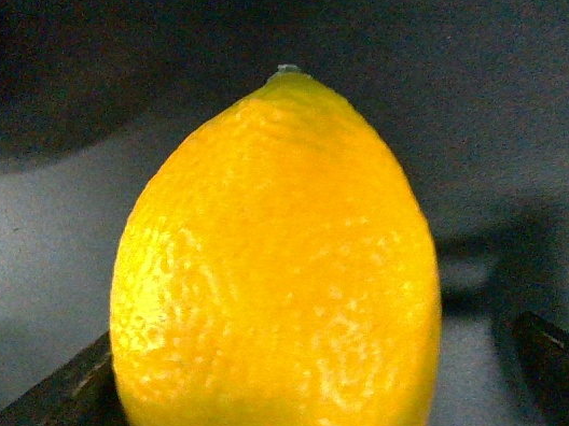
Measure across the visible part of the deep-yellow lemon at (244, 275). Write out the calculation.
Physical size ≈ 5.6 cm
Endpoints: (113, 275), (438, 275)
Apparent size = 438 − 113 = 325 px
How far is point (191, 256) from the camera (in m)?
0.064
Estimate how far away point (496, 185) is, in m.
0.103
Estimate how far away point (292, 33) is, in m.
0.109
